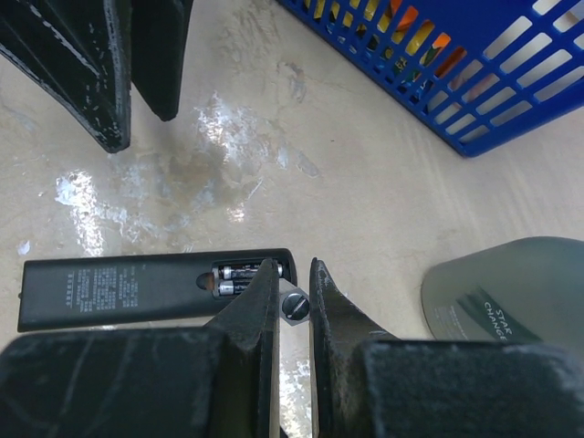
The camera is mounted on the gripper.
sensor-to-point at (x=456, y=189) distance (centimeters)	33.9
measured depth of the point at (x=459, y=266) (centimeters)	26.0
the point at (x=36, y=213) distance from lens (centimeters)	25.7
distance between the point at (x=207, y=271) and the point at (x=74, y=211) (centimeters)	11.0
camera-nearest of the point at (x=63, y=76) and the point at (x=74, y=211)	point at (x=63, y=76)
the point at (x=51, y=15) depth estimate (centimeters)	14.1
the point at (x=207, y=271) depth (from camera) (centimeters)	25.4
